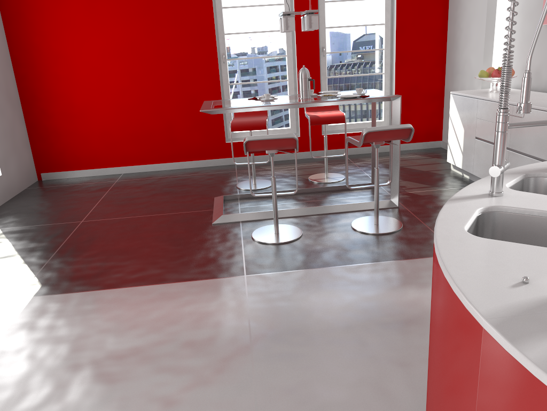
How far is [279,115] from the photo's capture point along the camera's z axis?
6.40 m

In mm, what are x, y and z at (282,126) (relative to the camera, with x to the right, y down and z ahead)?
(120, -1073, 6449)

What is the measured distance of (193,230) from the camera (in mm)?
4093

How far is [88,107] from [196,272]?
12.1 feet

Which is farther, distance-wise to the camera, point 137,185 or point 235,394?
point 137,185

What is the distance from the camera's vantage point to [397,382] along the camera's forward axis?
2104mm

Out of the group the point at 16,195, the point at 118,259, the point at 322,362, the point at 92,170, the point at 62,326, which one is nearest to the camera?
the point at 322,362

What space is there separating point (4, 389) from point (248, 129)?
11.0 feet

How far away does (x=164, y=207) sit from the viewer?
475 centimetres

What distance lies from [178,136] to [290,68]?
1.72 m

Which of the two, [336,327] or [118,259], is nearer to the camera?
[336,327]

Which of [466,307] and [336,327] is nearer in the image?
[466,307]

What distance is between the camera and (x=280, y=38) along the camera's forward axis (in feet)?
20.0

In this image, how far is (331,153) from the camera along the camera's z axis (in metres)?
6.48

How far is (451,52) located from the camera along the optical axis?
6.09m

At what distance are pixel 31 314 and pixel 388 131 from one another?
2.68 m

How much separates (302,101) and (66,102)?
136 inches

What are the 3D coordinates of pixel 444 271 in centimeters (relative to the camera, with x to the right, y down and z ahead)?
(43, 17, 120)

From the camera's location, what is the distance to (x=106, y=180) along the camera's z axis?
6.02m

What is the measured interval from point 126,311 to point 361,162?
3971 millimetres

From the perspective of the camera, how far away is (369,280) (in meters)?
3.02

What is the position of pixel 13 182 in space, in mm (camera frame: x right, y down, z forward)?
(-3046, -272, 5540)

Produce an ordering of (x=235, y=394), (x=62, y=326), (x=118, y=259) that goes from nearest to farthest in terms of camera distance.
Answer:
(x=235, y=394), (x=62, y=326), (x=118, y=259)
